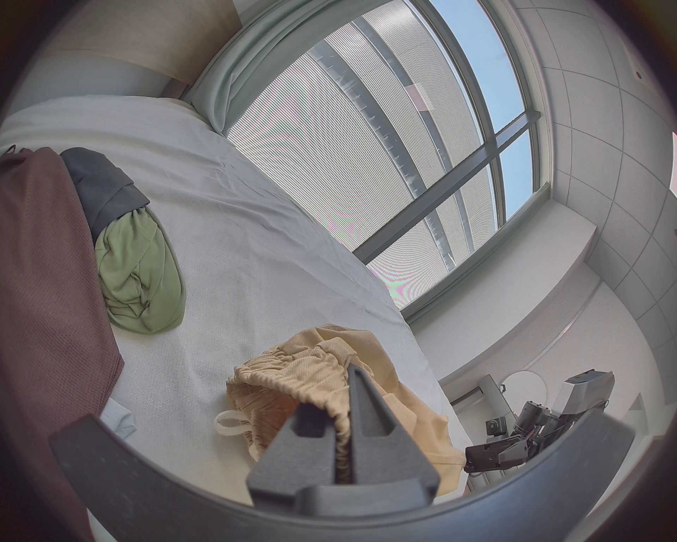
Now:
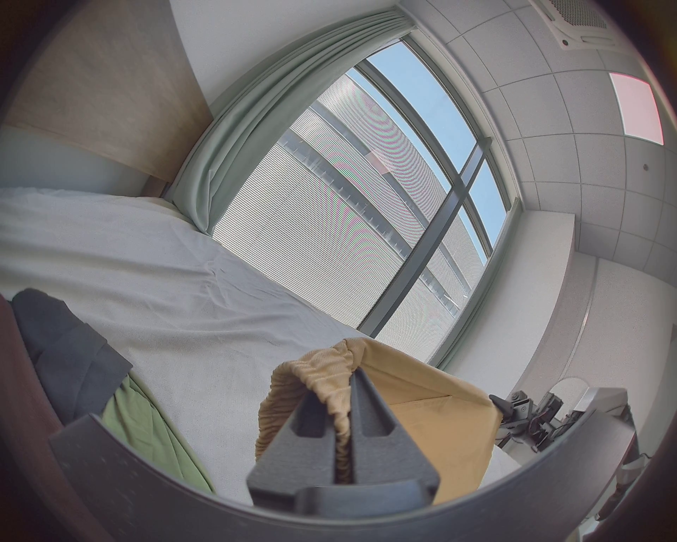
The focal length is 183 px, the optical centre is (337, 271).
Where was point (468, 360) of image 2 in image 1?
[447, 314]
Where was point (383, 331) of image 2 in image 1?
[375, 260]
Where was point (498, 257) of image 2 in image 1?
[509, 229]
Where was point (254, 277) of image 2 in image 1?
[261, 179]
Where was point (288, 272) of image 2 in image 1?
[296, 182]
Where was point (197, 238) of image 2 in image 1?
[212, 137]
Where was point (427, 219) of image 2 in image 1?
[449, 166]
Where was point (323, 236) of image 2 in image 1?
[336, 154]
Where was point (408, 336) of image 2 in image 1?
[397, 273]
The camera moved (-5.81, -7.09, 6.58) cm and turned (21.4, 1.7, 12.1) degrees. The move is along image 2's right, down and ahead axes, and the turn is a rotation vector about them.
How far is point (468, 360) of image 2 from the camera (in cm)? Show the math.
Match in image 1: (447, 314)
Lens distortion: too large to triangulate
Estimated depth ≈ 156.5 cm
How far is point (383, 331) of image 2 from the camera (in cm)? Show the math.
Match in image 1: (375, 260)
Lens distortion: small
Without the rotation = (375, 260) rotated by (-21.4, -1.7, -12.1) degrees = (375, 322)
Disparity in y = 322 - 331 = -9 px, too small to triangulate
Estimated depth ≈ 144.2 cm
